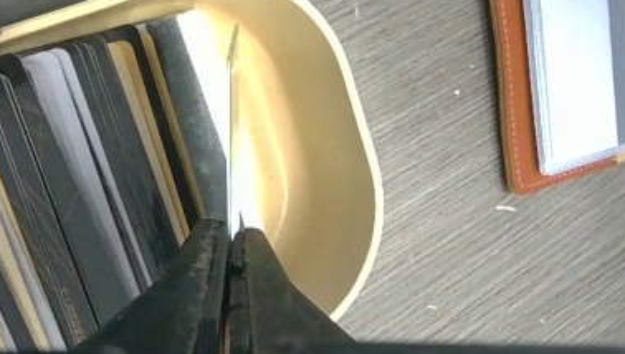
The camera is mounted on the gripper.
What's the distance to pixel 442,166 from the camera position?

10.5 in.

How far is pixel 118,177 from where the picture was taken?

7.0 in.

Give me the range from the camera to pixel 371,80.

9.8 in.

